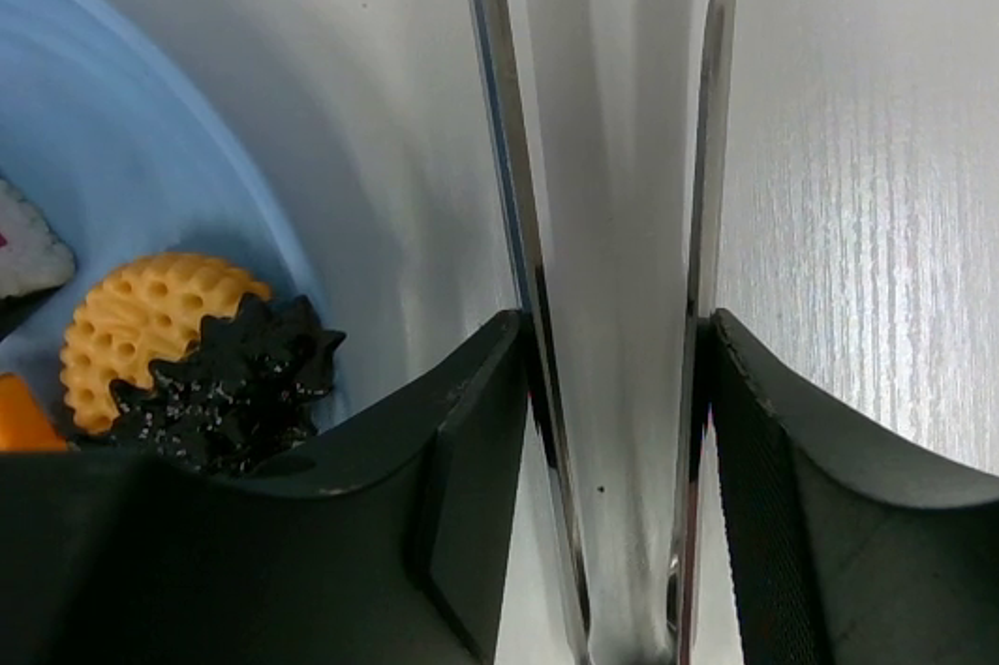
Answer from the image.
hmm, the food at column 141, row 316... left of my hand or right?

left

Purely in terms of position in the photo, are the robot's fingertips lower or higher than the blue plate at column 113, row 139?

lower

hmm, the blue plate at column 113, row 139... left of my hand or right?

left

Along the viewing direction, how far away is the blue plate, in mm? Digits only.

142

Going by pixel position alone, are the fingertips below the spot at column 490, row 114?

yes

